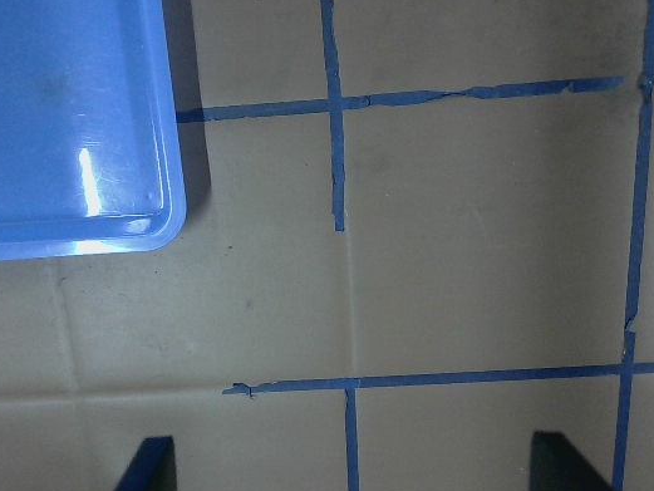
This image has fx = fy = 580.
Measured from the camera, the point at (113, 77) is 45cm away.
Of the point at (219, 487) and the point at (23, 109), the lower depth value goes to the point at (23, 109).
Measured from the camera, the point at (118, 161) is 47cm away.
